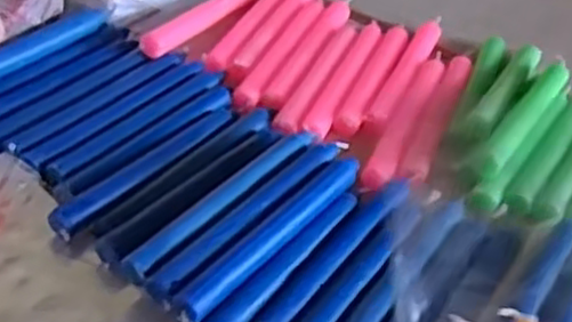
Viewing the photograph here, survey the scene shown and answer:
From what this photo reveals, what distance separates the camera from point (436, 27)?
0.86m

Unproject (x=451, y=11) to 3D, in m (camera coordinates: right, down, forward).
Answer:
(0.188, -0.169, 0.932)

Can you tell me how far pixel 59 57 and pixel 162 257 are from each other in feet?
0.94

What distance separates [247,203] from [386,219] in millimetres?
109

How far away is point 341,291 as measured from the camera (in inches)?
21.32

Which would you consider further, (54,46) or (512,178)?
(54,46)

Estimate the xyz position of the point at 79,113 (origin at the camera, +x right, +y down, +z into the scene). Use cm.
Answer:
(-17.3, -3.9, 67.0)

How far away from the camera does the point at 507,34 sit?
0.91 metres

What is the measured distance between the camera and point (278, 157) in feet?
2.05

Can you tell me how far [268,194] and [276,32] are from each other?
0.919 ft

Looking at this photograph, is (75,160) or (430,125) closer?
(75,160)

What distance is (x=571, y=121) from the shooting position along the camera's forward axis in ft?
2.44

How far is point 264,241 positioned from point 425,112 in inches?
9.84

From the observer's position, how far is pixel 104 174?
1.996 ft

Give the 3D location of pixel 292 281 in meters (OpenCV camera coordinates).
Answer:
(0.005, 0.081, 0.537)

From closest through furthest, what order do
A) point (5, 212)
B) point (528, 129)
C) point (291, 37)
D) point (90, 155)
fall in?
point (5, 212) → point (90, 155) → point (528, 129) → point (291, 37)

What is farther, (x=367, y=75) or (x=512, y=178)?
(x=367, y=75)

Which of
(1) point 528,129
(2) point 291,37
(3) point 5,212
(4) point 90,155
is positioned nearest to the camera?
(3) point 5,212

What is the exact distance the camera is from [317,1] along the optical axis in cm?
87.7

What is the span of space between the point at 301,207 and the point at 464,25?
16.74 inches

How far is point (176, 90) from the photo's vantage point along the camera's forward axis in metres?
0.71

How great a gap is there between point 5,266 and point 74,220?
0.192 feet

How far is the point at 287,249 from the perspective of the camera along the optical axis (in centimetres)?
55.2
